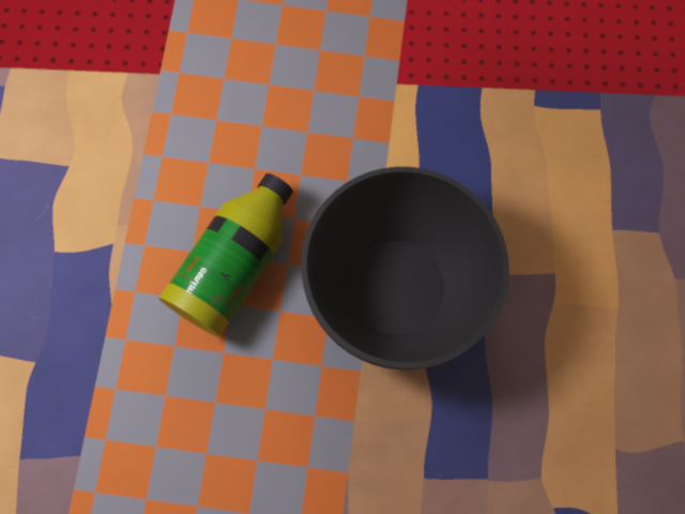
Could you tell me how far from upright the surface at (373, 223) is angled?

39 degrees

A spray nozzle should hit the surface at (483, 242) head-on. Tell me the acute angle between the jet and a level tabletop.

16 degrees

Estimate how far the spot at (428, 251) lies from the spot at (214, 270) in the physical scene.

19.9 cm

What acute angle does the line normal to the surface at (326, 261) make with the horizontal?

33 degrees

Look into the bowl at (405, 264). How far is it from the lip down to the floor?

7.9 cm

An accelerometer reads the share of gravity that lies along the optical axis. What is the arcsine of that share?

75 degrees

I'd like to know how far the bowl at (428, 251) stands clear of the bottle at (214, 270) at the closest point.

3.1 cm

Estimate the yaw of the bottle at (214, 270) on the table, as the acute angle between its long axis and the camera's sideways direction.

59 degrees

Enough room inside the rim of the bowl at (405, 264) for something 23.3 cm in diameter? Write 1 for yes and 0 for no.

0

